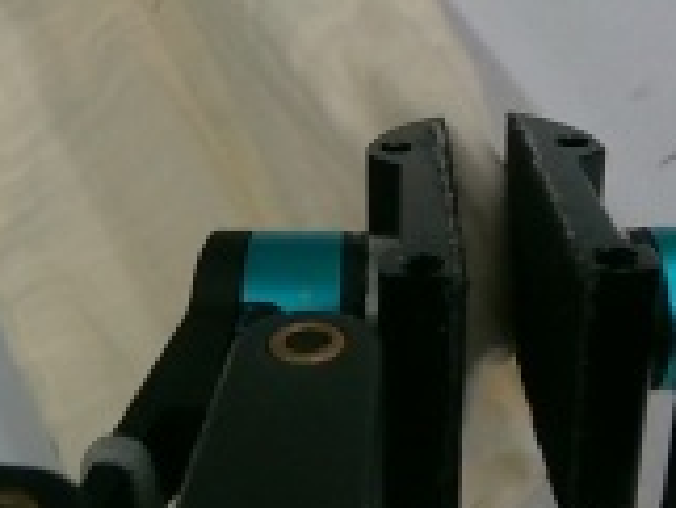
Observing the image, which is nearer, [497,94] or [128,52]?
[497,94]

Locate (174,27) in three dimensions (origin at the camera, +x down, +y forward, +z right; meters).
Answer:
(-0.050, 0.197, -0.036)

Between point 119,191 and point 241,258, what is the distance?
0.11 meters

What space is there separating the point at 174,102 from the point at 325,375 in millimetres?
133

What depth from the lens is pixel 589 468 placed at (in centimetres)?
8.2

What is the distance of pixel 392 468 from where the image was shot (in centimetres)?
8.1

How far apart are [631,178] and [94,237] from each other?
4.07 inches

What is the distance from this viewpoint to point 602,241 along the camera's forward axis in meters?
0.08

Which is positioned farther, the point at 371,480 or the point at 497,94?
the point at 497,94

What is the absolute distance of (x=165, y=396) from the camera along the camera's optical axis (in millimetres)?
75

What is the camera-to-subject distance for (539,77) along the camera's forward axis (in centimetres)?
17.4

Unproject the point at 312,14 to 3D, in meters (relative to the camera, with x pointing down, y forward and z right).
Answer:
(-0.043, 0.162, -0.005)

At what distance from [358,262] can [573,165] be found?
0.087ft

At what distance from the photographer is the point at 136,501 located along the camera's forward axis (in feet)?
0.22

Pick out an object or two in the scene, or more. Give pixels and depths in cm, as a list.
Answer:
- cloth (60, 14): 20.8 cm

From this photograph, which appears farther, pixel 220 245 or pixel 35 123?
pixel 35 123

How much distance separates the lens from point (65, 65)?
0.20 metres

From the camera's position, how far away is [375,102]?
14.7cm
